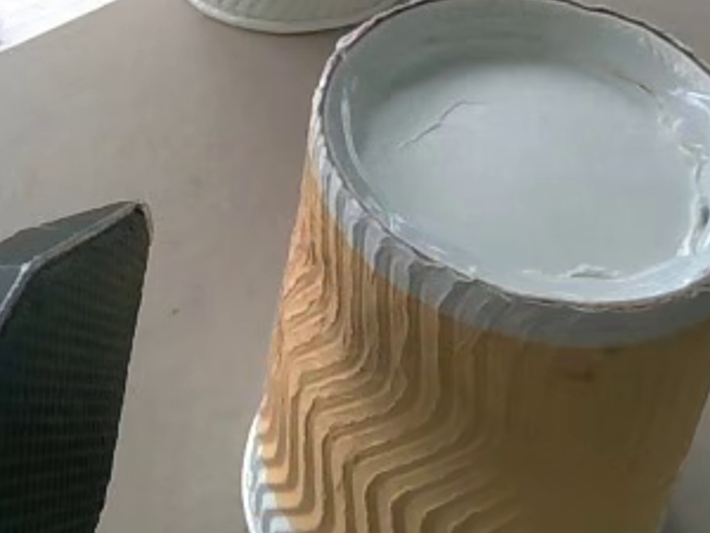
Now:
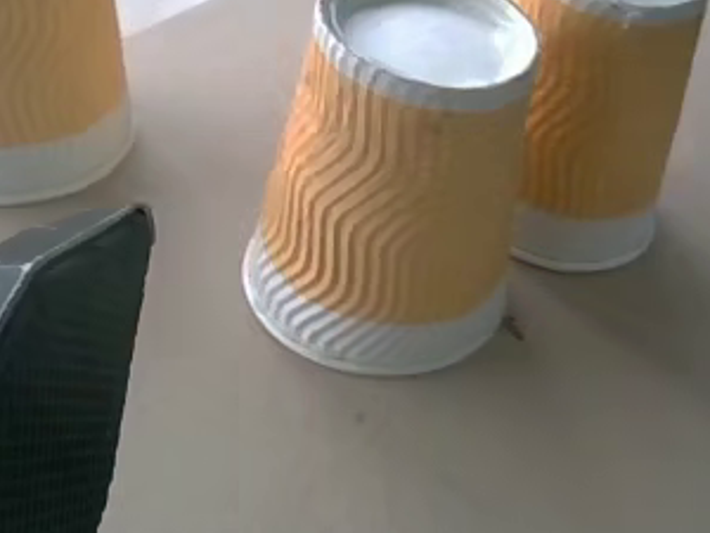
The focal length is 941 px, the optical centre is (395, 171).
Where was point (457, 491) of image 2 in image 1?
out of view
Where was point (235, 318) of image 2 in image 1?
hidden
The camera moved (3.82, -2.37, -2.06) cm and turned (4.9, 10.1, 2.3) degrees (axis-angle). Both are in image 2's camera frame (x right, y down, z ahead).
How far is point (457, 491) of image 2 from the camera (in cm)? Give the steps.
Same point in image 1: out of view, so can't triangulate
Depth by eye ≈ 21.5 cm
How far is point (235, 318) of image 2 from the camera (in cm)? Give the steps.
Same point in image 1: hidden, so can't triangulate
Depth by eye ≈ 24.3 cm
